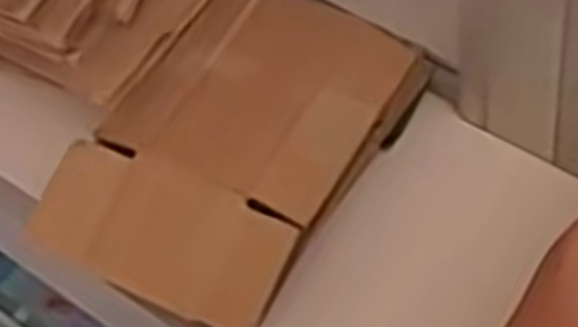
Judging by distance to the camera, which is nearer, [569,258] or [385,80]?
[569,258]

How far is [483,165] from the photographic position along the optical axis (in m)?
0.53

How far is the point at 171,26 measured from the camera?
0.52m

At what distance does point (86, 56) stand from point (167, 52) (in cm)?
3.3

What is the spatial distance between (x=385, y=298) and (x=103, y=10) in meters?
0.16

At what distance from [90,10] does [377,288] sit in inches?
6.37

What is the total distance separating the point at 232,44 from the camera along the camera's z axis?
1.667 ft

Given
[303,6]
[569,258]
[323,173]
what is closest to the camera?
[569,258]

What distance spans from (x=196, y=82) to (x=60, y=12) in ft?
0.20

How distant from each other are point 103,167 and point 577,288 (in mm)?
192

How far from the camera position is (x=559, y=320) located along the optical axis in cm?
37.9

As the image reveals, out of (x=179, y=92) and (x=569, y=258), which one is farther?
(x=179, y=92)

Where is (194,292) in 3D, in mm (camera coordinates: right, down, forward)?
(-34, 47, 453)

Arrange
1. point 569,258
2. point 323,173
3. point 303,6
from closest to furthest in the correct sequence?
point 569,258 → point 323,173 → point 303,6

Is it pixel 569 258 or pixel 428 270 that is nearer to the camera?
pixel 569 258

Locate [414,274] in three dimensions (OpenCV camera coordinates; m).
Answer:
(0.051, 0.045, 0.496)

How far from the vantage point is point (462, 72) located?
1.631 ft

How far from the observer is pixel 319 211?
1.532 feet

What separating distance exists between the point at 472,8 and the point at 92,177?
0.528 ft

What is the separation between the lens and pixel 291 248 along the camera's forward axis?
453 millimetres

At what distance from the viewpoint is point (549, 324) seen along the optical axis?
38.2 centimetres

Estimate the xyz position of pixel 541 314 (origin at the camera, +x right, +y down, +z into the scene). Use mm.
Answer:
(80, 48, 387)

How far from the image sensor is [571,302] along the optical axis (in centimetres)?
37.9
